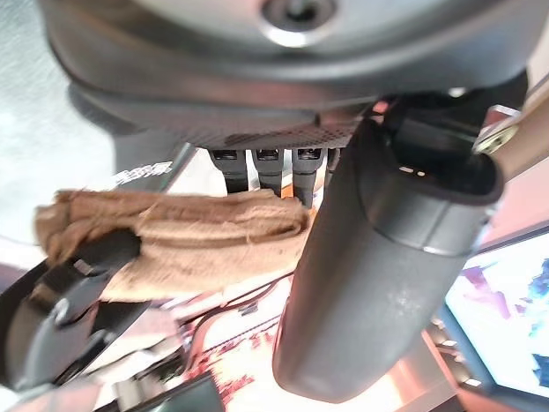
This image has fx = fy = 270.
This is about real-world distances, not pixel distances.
Between pixel (259, 85) and pixel (435, 128), the distance is 1.4 inches.
Pixel (30, 325) and pixel (20, 392) sit about 2.5 inches from each other.
Pixel (435, 128) is at a depth of 2.1 inches.
In the depth comparison of pixel (250, 243) and pixel (20, 392), the closer one is pixel (250, 243).
Pixel (394, 298) lies at a distance from pixel (250, 243) of about 3.5 inches.
Pixel (259, 85) lies at roughly 2.2 inches from the camera.
The z-distance from the camera to pixel (243, 169) is 5.7 inches.
